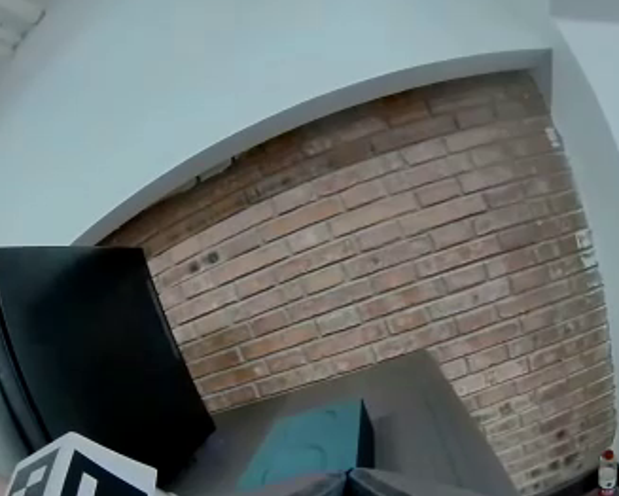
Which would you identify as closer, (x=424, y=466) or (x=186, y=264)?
(x=424, y=466)

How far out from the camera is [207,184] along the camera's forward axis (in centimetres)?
87.0

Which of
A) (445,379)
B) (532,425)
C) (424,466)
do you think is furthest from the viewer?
(532,425)

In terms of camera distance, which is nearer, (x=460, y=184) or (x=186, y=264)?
(x=460, y=184)

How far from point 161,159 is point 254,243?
33.5cm

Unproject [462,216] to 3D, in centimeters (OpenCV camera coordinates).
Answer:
(39.5, -9.8, 70.0)

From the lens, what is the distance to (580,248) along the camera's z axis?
611 millimetres

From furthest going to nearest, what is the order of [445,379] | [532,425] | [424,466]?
[532,425] → [445,379] → [424,466]

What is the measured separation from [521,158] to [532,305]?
0.413 metres

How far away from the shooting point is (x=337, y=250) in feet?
2.511

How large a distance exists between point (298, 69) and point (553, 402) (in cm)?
115.7

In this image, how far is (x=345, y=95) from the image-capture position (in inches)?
27.31

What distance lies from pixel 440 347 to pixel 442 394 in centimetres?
29.3

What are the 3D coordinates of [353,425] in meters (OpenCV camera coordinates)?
(0.051, 0.222, 0.311)

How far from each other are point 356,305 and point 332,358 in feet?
0.540

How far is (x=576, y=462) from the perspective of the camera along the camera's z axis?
20.35 inches

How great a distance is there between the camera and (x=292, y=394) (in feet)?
2.357

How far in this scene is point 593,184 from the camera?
1.846 ft

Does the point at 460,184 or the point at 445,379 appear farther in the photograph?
the point at 460,184

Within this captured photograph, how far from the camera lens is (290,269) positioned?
2.591 ft

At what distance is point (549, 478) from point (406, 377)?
740 mm

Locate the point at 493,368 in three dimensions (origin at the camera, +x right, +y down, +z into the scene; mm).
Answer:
(506, 311, 636)

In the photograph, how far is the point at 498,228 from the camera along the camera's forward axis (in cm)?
67.5
